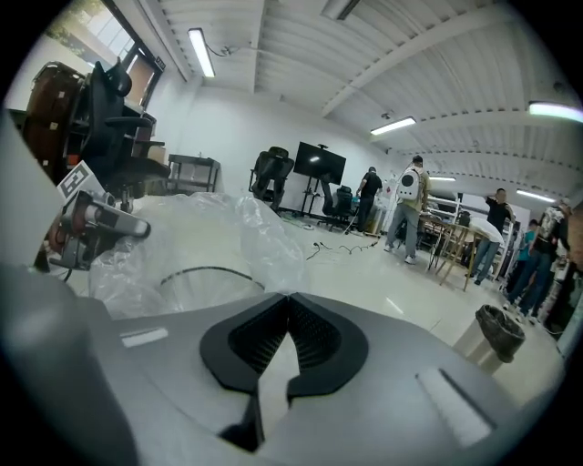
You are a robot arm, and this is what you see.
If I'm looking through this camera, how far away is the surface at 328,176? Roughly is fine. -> 9 ft.
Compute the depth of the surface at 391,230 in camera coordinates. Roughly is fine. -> 6 ft.
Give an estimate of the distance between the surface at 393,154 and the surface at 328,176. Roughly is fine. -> 10 ft.
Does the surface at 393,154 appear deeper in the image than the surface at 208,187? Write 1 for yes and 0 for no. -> 1
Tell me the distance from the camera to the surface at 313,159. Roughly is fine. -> 9 ft.
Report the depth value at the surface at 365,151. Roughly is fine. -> 12 ft.
